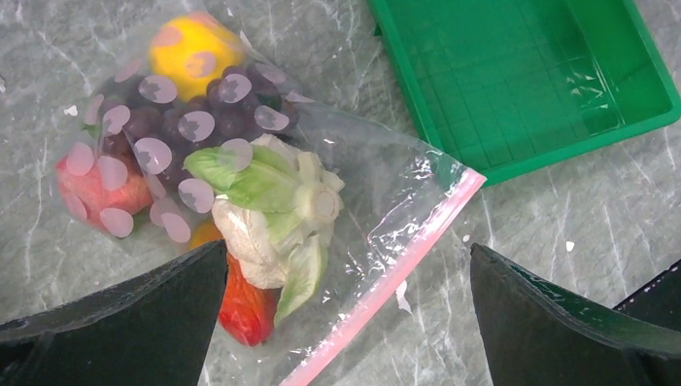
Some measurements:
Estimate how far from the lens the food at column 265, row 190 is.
29.9 centimetres
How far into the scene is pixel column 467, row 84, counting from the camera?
43.3 centimetres
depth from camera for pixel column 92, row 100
32.7 centimetres
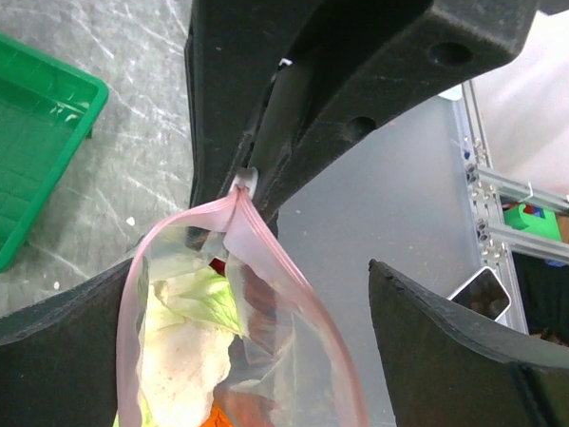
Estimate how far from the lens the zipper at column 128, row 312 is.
12.9 centimetres
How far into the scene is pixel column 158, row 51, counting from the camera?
60.0 centimetres
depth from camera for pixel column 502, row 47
7.3 centimetres
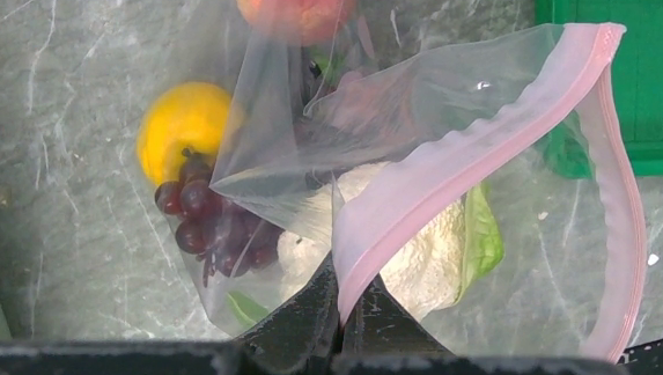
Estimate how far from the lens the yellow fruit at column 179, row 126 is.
31.4 centimetres
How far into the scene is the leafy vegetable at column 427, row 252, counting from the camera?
21.4 centimetres
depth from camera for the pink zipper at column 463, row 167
11.5 centimetres
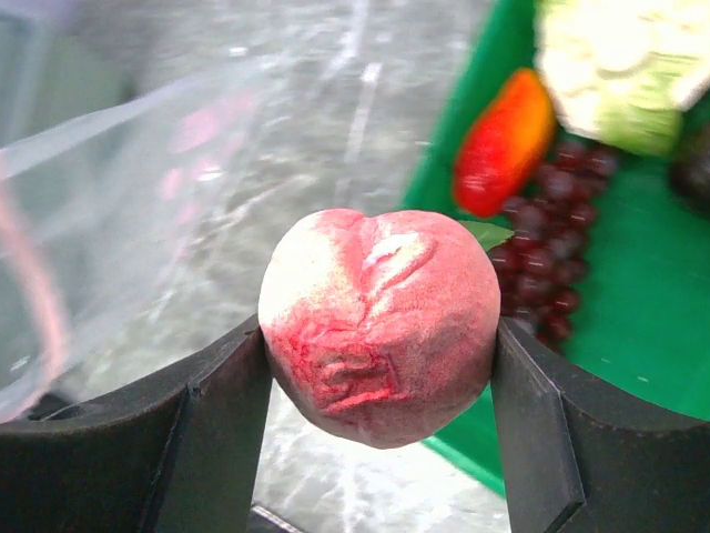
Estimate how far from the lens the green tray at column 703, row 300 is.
30.2 centimetres
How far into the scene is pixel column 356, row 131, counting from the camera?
45.7 centimetres
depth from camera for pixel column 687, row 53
26.2 centimetres
